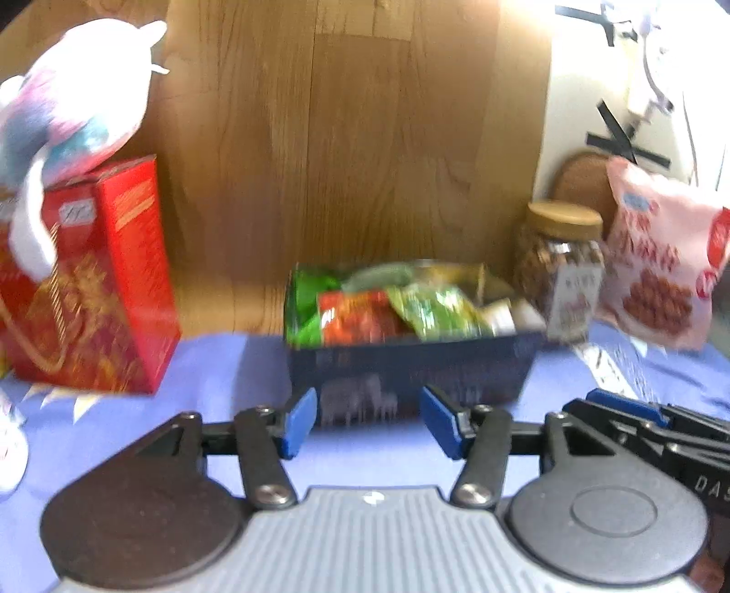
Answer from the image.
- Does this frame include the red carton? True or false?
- true
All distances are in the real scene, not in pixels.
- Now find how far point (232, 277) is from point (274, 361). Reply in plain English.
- Just about 4.4 inches.
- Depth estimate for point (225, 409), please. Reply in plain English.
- That's 9.9 inches.
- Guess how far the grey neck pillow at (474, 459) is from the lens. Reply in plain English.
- I don't see a grey neck pillow.
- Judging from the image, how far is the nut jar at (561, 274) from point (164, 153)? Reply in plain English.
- roughly 16.2 inches
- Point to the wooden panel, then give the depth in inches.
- (342, 137), 11.3 inches
